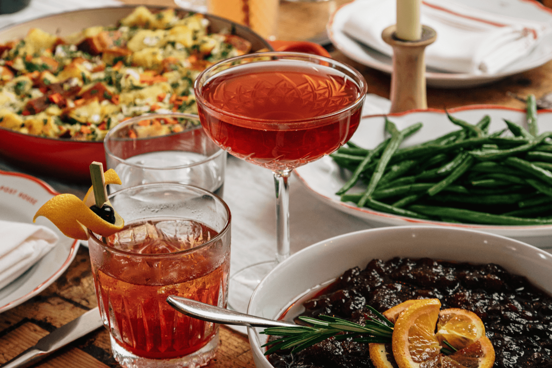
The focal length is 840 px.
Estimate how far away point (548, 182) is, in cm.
57.4
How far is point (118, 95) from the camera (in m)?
0.72
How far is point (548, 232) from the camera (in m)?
0.53
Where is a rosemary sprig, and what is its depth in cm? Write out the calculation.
Pixel: (333, 330)
Edge pixels: (260, 332), (446, 340)
Size in pixels = √((446 - 260)² + (340 - 332)²) = 186 px
True size ≈ 9.5 cm
Distance = focal length · true size / size in pixels = 840 · 9.5 / 186 = 42.9 cm
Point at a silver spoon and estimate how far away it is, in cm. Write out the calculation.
Pixel: (220, 314)
Edge pixels: (166, 302), (297, 325)
Size in pixels = √((297 - 166)² + (325 - 302)²) = 133 px
True size ≈ 6.8 cm
Distance = focal length · true size / size in pixels = 840 · 6.8 / 133 = 42.9 cm
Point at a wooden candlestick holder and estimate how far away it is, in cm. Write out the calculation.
Pixel: (408, 69)
Edge pixels: (405, 110), (422, 25)
Size in pixels = √((422 - 405)² + (110 - 25)²) = 87 px
True size ≈ 7.2 cm
Distance = focal length · true size / size in pixels = 840 · 7.2 / 87 = 69.5 cm
